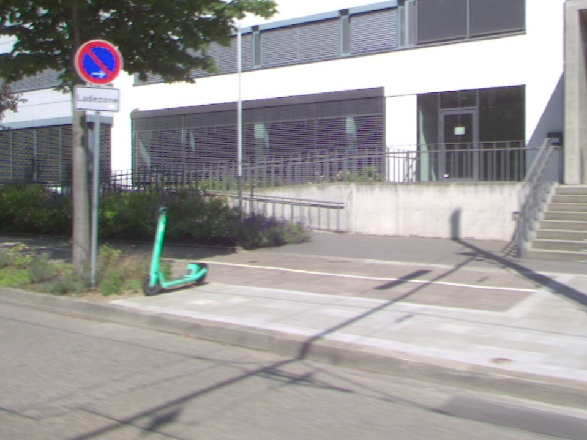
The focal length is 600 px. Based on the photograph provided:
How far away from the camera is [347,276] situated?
9.45 m

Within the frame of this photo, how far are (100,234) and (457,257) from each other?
377 inches

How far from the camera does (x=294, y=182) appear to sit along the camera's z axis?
19.4 meters

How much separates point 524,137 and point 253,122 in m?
10.4

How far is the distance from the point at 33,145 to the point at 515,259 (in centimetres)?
2527

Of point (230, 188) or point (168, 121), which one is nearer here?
point (230, 188)

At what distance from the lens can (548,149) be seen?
14.0 m

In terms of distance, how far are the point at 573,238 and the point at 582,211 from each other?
40.9 inches

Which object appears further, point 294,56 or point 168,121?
point 168,121

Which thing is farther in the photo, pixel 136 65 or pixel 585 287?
pixel 136 65

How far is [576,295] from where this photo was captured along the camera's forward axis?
7.46 metres

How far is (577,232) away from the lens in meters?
10.6

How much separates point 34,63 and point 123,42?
1487 mm

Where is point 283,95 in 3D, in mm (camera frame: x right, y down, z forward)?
(-363, -4484, 22286)

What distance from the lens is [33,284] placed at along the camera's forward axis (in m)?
8.89

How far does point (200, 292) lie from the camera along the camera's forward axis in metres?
8.43

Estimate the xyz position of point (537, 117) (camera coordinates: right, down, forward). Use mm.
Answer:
(7028, -2836, 16654)

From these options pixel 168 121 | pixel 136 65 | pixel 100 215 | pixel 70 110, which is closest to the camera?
pixel 70 110

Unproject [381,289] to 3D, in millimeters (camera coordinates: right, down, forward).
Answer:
(1233, 915, 8332)

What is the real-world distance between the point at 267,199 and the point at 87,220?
5.03 metres

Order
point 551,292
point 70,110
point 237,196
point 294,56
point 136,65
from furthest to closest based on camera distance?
point 294,56, point 237,196, point 136,65, point 70,110, point 551,292

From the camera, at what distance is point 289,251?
1224 cm

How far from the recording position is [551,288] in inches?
310
